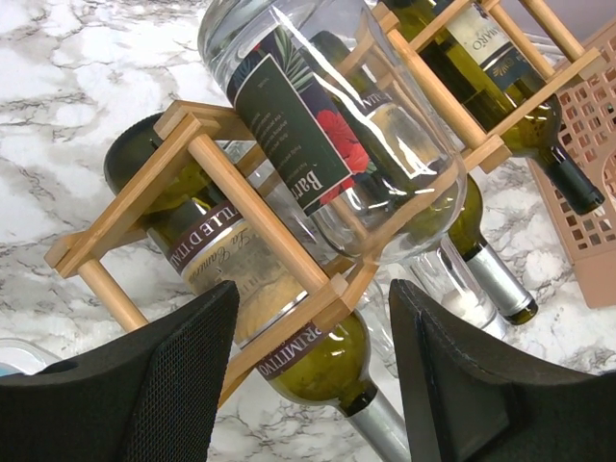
camera range to the spot at pixel (x=24, y=352):
36 centimetres
the spot at pixel (x=258, y=307) depth:
24 centimetres
spatial distance the spot at pixel (x=588, y=310) to the spot at pixel (x=35, y=146):
69 centimetres
depth reading for the spot at pixel (x=391, y=29):
27 centimetres
sensor-to-spot at pixel (x=35, y=146) distance:
41 centimetres
distance from camera to the spot at pixel (x=576, y=274):
56 centimetres
camera distance the spot at pixel (x=588, y=310) minus the spot at pixel (x=455, y=240):
23 centimetres
direct distance the spot at pixel (x=258, y=307)–the spot at pixel (x=391, y=29):
20 centimetres
